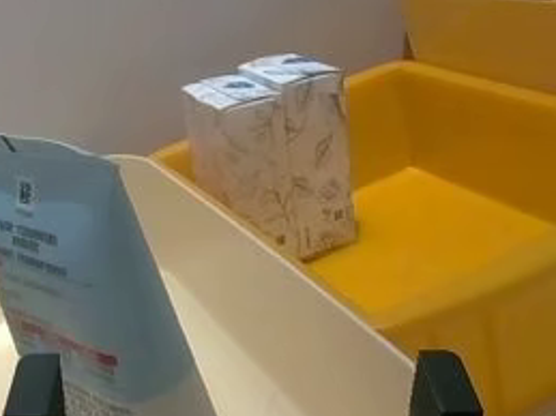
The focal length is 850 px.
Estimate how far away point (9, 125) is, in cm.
46.9
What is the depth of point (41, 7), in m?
0.456
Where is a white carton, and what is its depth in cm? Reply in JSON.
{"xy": [305, 82], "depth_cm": 42.6}
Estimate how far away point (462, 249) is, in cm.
44.0
